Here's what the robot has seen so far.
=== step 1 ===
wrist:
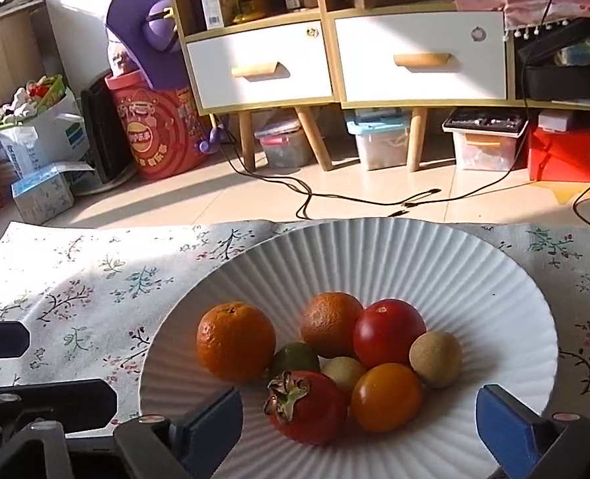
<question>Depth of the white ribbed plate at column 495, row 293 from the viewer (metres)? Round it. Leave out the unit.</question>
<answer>0.25</answer>
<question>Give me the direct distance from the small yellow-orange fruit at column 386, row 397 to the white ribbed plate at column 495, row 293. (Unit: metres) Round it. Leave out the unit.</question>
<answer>0.09</answer>
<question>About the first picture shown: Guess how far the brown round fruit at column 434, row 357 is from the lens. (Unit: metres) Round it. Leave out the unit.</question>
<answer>0.21</answer>
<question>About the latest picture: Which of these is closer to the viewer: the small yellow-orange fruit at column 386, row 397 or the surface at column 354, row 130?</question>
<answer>small yellow-orange fruit at column 386, row 397</answer>
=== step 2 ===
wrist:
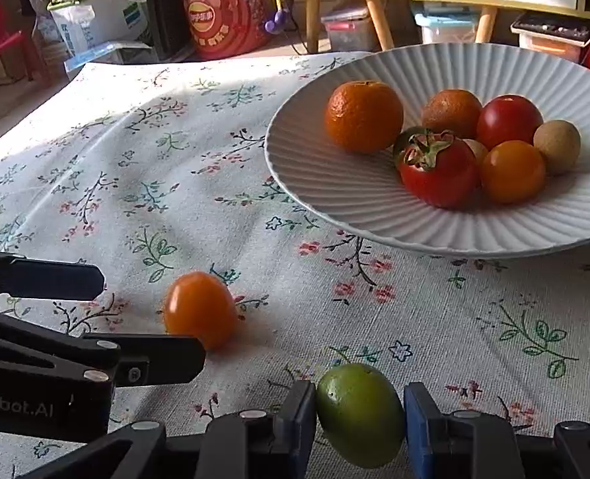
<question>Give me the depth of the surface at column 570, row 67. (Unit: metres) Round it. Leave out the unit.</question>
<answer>0.27</answer>
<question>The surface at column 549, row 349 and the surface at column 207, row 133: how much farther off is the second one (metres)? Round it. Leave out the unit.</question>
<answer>0.19</answer>
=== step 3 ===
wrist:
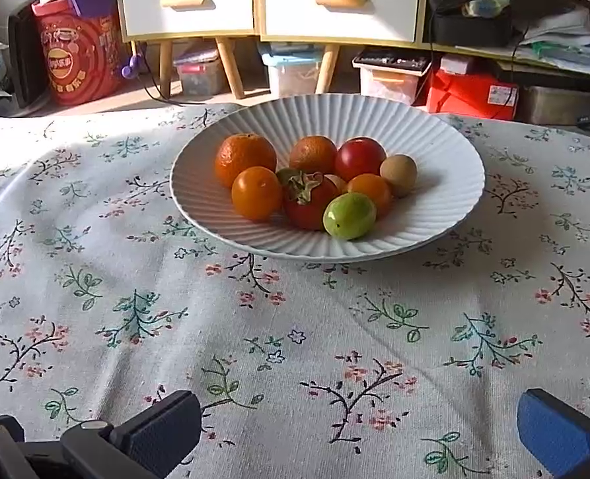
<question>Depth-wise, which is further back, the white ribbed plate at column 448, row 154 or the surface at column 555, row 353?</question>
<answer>white ribbed plate at column 448, row 154</answer>
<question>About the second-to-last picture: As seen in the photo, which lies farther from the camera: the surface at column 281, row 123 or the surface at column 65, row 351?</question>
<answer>surface at column 281, row 123</answer>
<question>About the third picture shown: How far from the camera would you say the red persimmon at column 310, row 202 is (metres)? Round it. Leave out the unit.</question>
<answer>0.29</answer>
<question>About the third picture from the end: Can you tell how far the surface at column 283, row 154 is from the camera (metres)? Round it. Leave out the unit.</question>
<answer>1.29</answer>
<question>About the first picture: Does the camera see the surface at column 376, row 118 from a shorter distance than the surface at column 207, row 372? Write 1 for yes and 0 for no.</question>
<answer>0</answer>
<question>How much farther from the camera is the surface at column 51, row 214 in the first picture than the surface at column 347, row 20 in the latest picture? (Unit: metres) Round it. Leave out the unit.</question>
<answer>0.36</answer>
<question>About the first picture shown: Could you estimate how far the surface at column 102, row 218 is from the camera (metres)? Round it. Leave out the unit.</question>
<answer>1.33</answer>
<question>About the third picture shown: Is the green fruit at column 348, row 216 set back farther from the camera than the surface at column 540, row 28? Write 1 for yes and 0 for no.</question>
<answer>0</answer>
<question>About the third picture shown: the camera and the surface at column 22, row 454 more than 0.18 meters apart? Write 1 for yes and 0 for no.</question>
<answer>0</answer>
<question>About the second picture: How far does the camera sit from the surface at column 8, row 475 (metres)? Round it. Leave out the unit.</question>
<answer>0.18</answer>
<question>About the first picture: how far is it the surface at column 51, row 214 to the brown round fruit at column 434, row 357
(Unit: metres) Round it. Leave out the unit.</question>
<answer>1.50</answer>
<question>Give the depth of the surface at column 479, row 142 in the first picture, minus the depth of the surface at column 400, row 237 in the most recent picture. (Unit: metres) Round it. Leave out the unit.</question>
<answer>0.79</answer>
